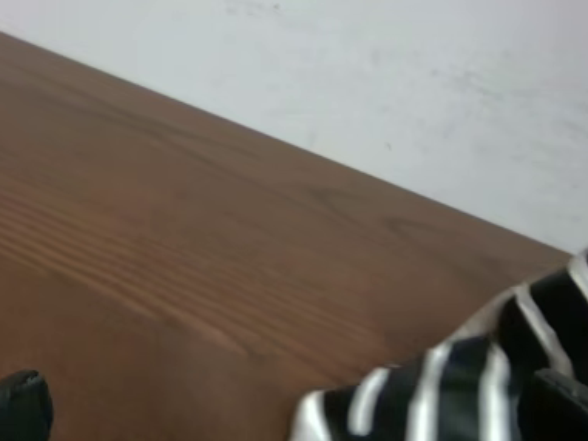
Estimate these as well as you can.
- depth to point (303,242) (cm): 45
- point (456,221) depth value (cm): 59
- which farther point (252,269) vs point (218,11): point (218,11)
